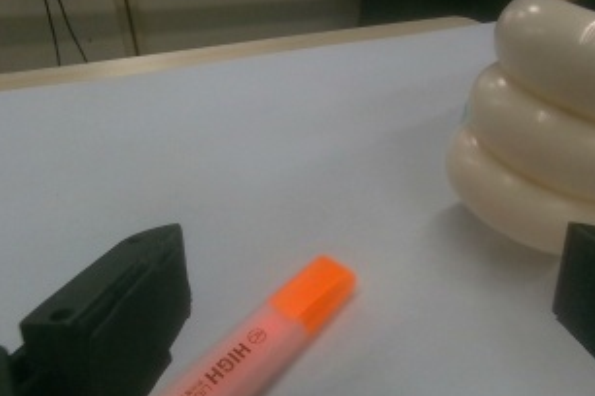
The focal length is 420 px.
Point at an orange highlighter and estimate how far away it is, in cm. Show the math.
Position in the image: (259, 356)
Endpoints: (224, 341), (264, 386)
Apparent span = √((264 - 224)² + (386 - 341)²) = 60 px
Real span ≈ 2.3 cm
Depth = focal length × real span / apparent span = 420 × 2.3 / 60 = 16.1 cm
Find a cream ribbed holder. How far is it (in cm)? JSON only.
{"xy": [578, 148], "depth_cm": 16.5}
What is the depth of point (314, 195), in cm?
27.0
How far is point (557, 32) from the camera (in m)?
0.16
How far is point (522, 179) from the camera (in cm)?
18.7
